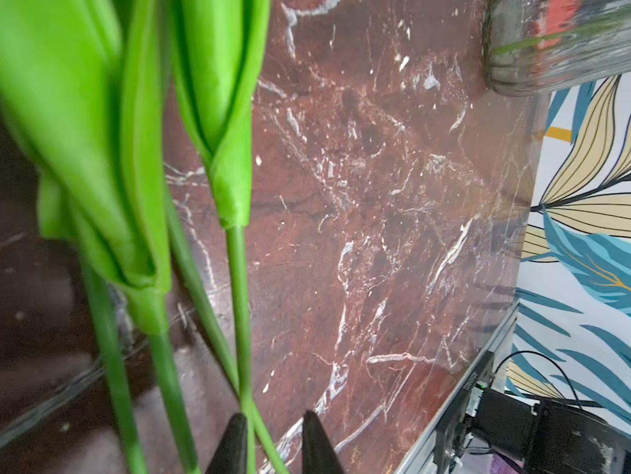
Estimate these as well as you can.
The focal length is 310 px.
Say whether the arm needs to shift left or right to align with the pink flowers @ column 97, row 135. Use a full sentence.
The pink flowers @ column 97, row 135 lies to the gripper's left.
